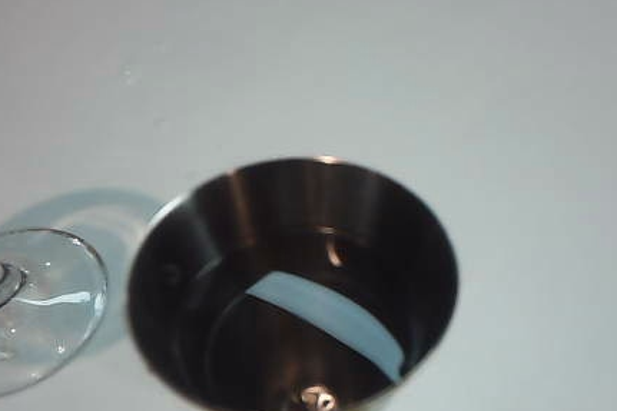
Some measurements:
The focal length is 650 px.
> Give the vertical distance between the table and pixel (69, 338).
0.0 inches
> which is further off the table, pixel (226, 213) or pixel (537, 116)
Pixel (226, 213)
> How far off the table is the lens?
7.6 inches
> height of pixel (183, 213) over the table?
4.9 inches
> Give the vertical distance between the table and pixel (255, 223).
4.6 inches
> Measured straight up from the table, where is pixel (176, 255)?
4.7 inches
